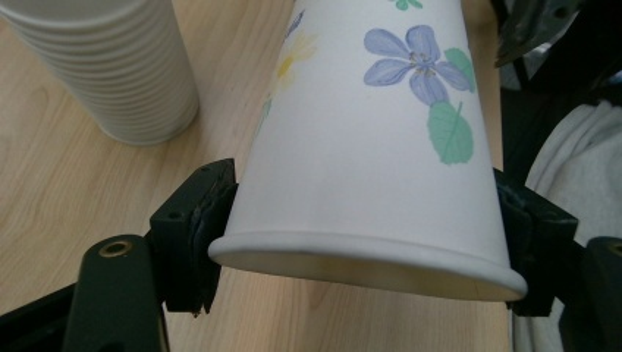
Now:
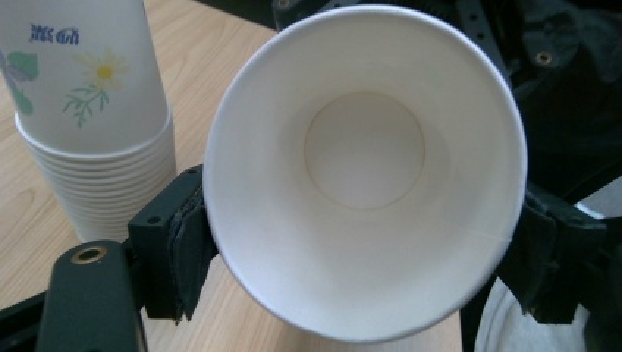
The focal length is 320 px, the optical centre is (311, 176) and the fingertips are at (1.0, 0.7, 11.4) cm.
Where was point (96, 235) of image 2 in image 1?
[118, 125]
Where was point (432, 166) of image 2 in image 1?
out of view
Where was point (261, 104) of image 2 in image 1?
out of view
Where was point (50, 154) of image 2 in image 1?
[31, 26]
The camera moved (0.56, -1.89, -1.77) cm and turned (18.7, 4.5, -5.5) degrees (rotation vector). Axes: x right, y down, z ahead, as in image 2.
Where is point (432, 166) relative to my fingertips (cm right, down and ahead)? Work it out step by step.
Same point in image 1: out of view, so can't triangulate
Estimated depth ≈ 10.0 cm
Right of the camera = (x - centre x) · depth / focal length = (432 - 311) · 10.0 / 320 = 3.8 cm
Down from the camera = (y - centre y) · depth / focal length = (166 - 176) · 10.0 / 320 = -0.3 cm
Offset = (right, down, depth) - fingertips = (3.8, -0.3, 10.0) - (1.0, 0.7, 11.4) = (2.8, -1.0, -1.4) cm
If I closed now, would that point be between the fingertips? maybe
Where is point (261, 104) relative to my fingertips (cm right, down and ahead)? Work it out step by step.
Same point in image 1: out of view, so can't triangulate
Estimated depth ≈ 8.2 cm
Right of the camera = (x - centre x) · depth / focal length = (261 - 311) · 8.2 / 320 = -1.3 cm
Down from the camera = (y - centre y) · depth / focal length = (104 - 176) · 8.2 / 320 = -1.8 cm
Offset = (right, down, depth) - fingertips = (-1.3, -1.8, 8.2) - (1.0, 0.7, 11.4) = (-2.3, -2.5, -3.2) cm
If I closed now, would that point be between the fingertips? no
